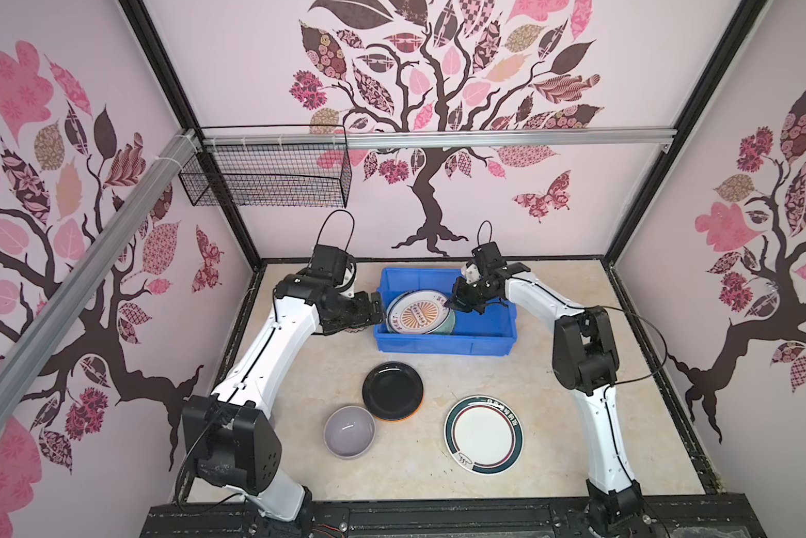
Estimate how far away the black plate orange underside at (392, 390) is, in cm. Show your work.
Edges: (370, 368), (415, 413)
Physical size ≈ 15.6 cm
Size in the image = √((415 - 370)² + (413 - 368)²) = 64 px
Focal length ≈ 370 px
Depth = focal length · physical size / size in the image = 370 · 15.6 / 64 = 90.2 cm
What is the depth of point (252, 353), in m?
0.491
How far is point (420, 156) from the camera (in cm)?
100.9
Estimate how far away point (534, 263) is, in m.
1.238
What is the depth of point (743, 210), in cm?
77.8
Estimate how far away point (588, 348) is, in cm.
64.3
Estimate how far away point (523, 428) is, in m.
0.871
